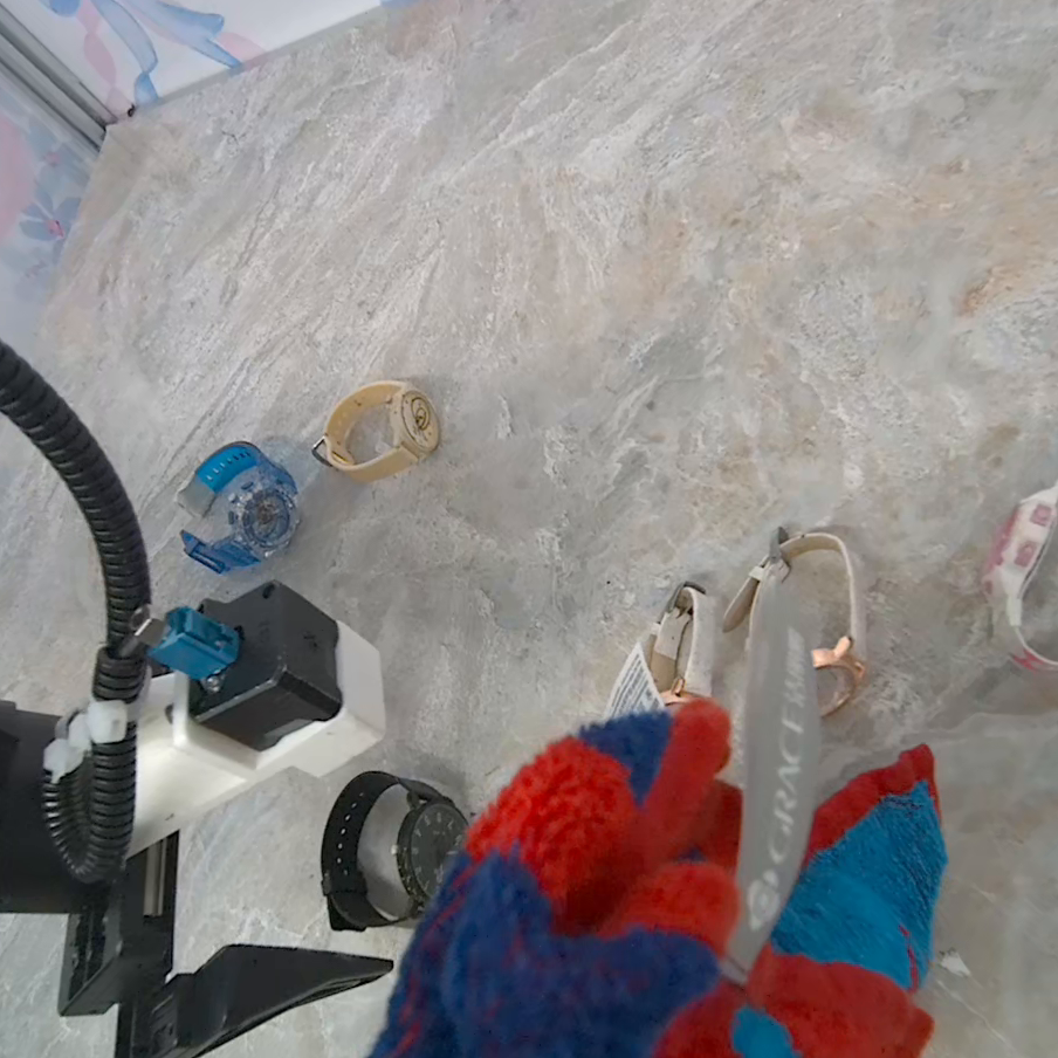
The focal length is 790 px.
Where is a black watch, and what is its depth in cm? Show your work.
Pixel: (428, 839)
Edge pixels: (338, 930), (421, 782)
Size in pixels = sqrt((421 - 338)**2 + (930 - 782)**2) = 170 px
True size ~ 7.0 cm
Depth = focal length * true size / size in pixels = 790 * 7.0 / 170 = 32.5 cm
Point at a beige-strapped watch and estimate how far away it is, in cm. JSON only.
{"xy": [397, 396], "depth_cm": 40.3}
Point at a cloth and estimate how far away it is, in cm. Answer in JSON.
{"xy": [569, 1000], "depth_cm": 7.3}
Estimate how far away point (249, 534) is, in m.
0.429
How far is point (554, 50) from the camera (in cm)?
47.8
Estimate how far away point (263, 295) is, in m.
0.539
